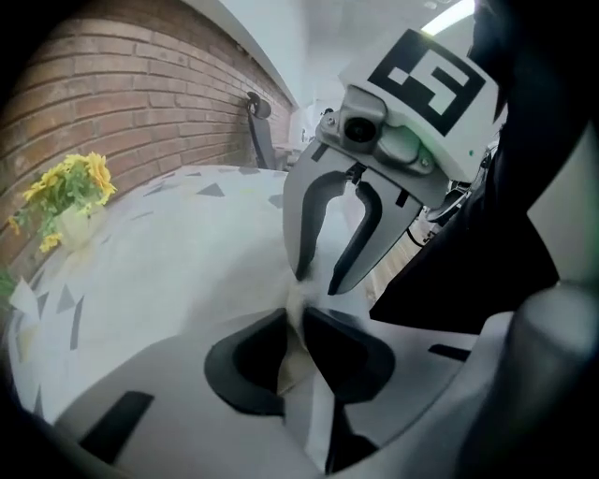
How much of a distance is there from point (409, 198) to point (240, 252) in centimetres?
18.3

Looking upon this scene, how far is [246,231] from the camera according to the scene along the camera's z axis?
0.636ft

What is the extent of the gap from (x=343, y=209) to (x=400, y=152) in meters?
0.213

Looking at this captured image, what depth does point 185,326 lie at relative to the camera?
0.089m

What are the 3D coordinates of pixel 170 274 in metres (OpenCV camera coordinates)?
(-0.138, 0.038, 0.121)

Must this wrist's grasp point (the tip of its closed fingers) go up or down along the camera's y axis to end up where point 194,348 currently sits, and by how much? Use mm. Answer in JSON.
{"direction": "down", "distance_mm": 31}

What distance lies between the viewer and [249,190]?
1.017ft

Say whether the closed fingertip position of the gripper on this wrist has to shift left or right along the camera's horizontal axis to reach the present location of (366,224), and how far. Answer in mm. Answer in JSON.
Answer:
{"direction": "right", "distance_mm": 51}

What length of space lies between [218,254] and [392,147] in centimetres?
20.1

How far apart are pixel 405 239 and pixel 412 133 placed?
7.220 feet

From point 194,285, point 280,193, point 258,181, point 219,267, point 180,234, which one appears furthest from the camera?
point 258,181

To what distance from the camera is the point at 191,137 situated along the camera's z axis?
0.443 m

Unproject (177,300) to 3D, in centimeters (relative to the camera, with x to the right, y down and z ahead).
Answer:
(-11.3, 5.8, 10.3)

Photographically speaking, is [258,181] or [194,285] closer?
[194,285]

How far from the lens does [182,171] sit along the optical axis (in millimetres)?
409

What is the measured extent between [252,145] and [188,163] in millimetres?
712

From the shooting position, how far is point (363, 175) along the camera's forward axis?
105mm

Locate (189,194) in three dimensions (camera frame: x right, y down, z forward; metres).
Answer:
(-0.247, -0.104, 0.270)

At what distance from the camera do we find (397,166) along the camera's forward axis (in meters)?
0.093

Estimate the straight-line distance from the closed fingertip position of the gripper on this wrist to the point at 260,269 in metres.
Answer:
0.064

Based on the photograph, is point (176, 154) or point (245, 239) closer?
point (245, 239)

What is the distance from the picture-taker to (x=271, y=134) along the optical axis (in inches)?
54.33

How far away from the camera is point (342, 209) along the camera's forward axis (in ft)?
0.960

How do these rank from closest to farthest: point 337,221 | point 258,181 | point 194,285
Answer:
point 194,285
point 337,221
point 258,181

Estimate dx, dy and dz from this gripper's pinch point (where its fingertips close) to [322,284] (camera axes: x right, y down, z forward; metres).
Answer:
(0.018, -0.007, 0.028)

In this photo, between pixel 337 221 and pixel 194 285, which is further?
pixel 337 221

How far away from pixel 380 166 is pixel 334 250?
0.386 ft
